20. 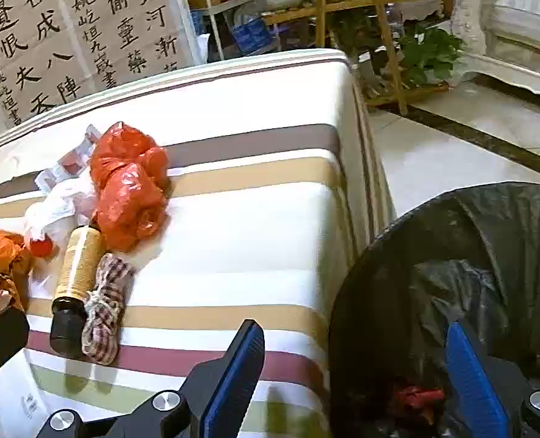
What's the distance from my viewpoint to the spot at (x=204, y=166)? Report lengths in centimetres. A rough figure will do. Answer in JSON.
{"answer_cm": 24}
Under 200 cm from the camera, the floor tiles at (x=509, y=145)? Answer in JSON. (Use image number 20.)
{"answer": true}
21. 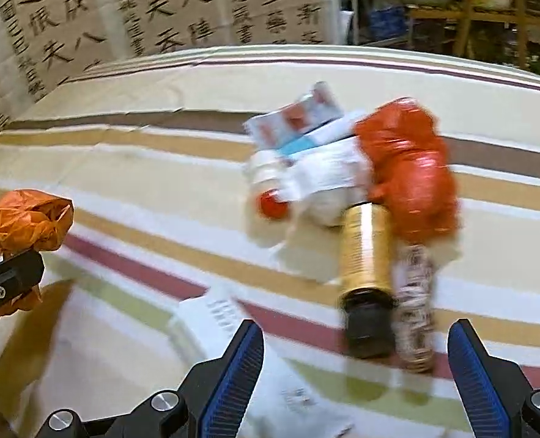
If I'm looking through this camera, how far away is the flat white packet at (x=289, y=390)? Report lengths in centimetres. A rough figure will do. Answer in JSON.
{"answer_cm": 14}
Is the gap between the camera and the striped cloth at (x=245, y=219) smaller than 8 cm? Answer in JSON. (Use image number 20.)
{"answer": false}
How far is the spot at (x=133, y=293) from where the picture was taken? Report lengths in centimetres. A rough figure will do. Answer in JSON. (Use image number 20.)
{"answer_cm": 18}
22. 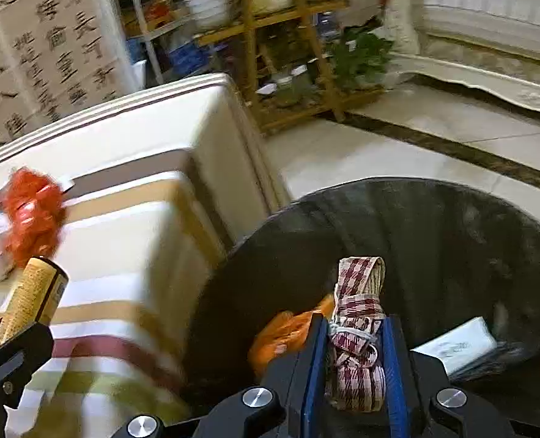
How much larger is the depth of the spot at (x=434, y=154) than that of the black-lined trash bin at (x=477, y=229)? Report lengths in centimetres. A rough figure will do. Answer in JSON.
{"answer_cm": 92}
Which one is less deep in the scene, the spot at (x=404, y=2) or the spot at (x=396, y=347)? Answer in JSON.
{"answer": "spot at (x=396, y=347)"}
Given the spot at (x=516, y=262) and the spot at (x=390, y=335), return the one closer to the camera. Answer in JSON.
{"answer": "spot at (x=390, y=335)"}
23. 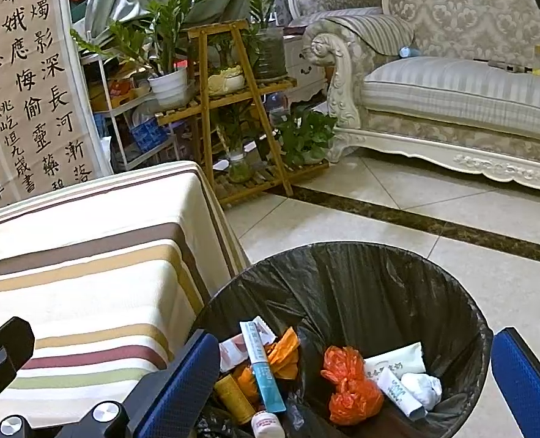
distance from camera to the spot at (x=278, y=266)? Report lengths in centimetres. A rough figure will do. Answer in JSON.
{"answer_cm": 41}
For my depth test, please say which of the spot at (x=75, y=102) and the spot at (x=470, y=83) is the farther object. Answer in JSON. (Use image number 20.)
{"answer": "spot at (x=470, y=83)"}
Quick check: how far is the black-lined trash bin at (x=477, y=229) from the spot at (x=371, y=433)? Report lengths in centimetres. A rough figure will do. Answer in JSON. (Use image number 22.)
{"answer_cm": 18}
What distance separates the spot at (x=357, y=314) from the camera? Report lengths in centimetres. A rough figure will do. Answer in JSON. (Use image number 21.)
{"answer_cm": 14}
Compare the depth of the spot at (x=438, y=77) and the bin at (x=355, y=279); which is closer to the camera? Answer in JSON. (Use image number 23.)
{"answer": "bin at (x=355, y=279)"}
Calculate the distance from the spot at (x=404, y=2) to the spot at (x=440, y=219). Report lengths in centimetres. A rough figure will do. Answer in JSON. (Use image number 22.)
{"answer_cm": 138}
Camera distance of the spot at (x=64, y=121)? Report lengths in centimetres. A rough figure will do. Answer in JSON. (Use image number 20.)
{"answer_cm": 42}
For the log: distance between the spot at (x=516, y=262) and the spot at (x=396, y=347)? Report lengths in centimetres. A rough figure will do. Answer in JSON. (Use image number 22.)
{"answer_cm": 22}
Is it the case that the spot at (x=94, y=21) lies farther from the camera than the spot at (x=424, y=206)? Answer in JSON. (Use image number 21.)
{"answer": true}
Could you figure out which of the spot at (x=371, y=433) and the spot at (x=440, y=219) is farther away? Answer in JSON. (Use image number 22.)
{"answer": "spot at (x=440, y=219)"}
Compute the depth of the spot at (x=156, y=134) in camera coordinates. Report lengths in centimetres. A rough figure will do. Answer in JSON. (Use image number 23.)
{"answer_cm": 163}
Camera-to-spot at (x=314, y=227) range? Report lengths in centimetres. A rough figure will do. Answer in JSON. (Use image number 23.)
{"answer_cm": 142}
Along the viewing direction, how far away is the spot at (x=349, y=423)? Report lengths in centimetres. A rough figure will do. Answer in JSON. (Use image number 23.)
{"answer_cm": 31}
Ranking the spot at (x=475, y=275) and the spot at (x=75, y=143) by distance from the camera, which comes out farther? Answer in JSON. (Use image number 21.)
{"answer": "spot at (x=75, y=143)"}
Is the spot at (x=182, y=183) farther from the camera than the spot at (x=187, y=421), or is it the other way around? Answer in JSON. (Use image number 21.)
{"answer": "spot at (x=182, y=183)"}
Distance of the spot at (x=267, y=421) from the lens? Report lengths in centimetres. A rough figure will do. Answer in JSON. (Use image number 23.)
{"answer_cm": 29}
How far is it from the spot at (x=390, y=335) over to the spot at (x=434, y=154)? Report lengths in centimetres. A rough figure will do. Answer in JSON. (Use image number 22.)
{"answer_cm": 123}
